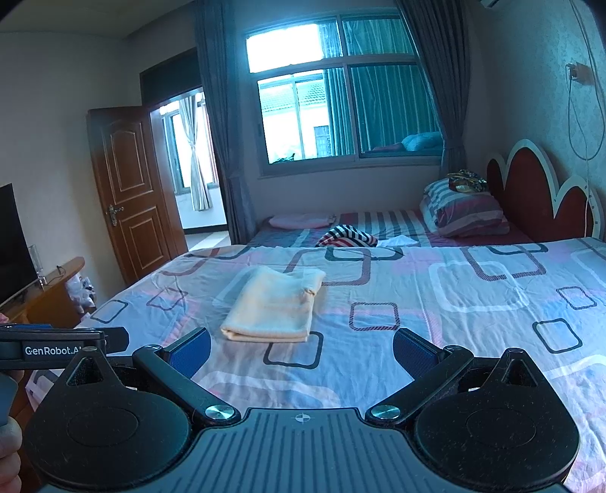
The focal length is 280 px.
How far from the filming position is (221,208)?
4.16 m

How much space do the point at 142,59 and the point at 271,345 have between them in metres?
3.29

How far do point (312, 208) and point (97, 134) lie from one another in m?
2.12

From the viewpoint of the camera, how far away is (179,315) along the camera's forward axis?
2.166 ft

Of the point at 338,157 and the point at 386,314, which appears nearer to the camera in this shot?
the point at 386,314

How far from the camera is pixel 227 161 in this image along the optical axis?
2.29m

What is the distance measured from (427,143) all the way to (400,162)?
1.385ft

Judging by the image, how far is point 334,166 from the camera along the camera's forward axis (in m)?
2.30

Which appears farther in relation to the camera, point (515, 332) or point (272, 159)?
point (272, 159)

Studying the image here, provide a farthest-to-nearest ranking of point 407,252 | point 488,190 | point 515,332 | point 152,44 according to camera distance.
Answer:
1. point 152,44
2. point 488,190
3. point 407,252
4. point 515,332

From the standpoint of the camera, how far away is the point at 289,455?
4.5 cm

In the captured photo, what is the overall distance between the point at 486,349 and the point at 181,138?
4.81 m

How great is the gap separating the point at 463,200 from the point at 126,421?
1.88m

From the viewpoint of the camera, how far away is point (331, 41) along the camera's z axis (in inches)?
75.01

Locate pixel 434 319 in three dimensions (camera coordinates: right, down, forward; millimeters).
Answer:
(279, 119, 538)

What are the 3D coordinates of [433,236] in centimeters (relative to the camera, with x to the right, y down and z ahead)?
(83.9, -16.4, 166.0)

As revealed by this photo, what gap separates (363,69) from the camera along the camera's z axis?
6.627ft

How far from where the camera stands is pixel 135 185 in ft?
7.67

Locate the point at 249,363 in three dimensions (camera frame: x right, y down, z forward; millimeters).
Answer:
(-97, 186, 495)

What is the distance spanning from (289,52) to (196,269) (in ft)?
7.30

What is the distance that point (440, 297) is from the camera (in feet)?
1.98

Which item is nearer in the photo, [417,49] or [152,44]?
[417,49]

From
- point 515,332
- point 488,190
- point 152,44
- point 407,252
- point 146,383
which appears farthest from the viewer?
point 152,44
